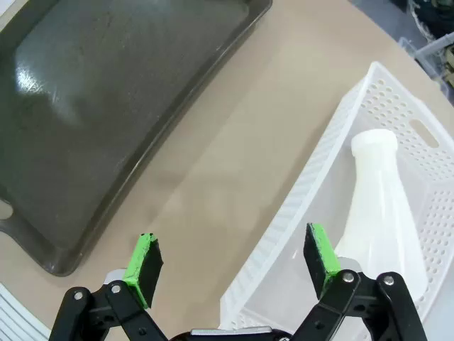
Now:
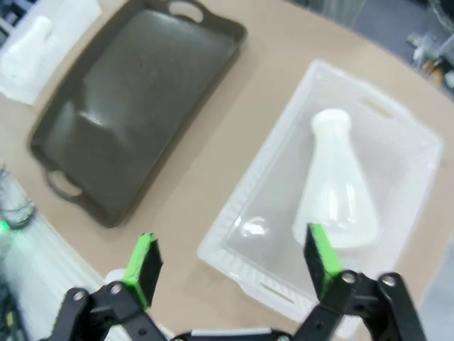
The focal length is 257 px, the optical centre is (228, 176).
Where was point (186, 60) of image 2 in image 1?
[177, 23]
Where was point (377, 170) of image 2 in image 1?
hidden
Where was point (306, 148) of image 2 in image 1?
[335, 169]
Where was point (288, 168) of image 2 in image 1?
[313, 194]
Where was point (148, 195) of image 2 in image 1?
[112, 224]
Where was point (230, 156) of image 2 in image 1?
[238, 174]
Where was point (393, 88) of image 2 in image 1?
hidden
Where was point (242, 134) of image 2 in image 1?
[255, 143]
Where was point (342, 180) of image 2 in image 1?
[394, 226]
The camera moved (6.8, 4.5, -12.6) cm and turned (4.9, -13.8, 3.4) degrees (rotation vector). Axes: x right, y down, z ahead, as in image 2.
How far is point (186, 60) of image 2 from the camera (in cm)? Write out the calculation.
In image 1: (177, 23)
Lens distortion: too large to triangulate
Depth by eye ≈ 40.2 cm
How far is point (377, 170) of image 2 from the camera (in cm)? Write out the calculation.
In image 1: hidden, so can't triangulate
Depth by eye ≈ 34.2 cm
